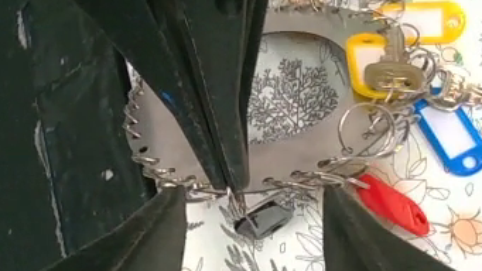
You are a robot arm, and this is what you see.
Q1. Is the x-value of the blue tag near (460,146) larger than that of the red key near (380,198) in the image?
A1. yes

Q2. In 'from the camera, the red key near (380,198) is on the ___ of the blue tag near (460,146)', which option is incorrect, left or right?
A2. right

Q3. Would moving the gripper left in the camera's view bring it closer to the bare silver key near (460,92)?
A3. no

